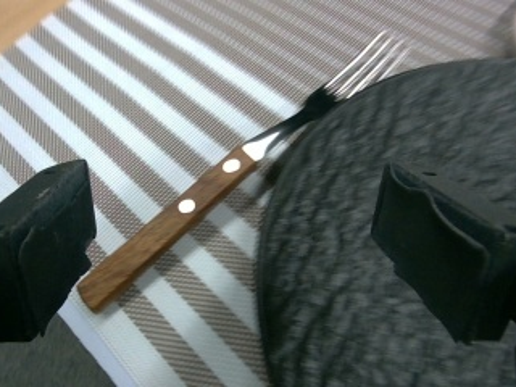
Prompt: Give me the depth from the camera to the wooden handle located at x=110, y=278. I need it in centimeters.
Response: 15.3 cm

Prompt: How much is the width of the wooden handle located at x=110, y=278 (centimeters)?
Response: 1.4 cm

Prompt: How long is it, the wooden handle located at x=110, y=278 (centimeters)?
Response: 9.9 cm

